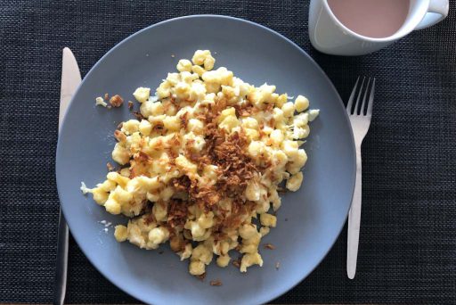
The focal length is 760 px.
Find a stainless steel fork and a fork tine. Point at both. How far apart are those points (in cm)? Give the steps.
Stainless steel fork: at (359, 135), depth ≈ 73.4 cm
Fork tine: at (370, 100), depth ≈ 73.6 cm
Difference across the image ≈ 3.6 cm
Depth difference = 73.6 − 73.4 = 0.2 cm
Total distance = √(difference across the image² + depth difference²) = √(3.6² + 0.2²) = 3.6 cm
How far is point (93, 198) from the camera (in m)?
0.699
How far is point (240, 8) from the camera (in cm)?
75.4
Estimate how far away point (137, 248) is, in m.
0.696
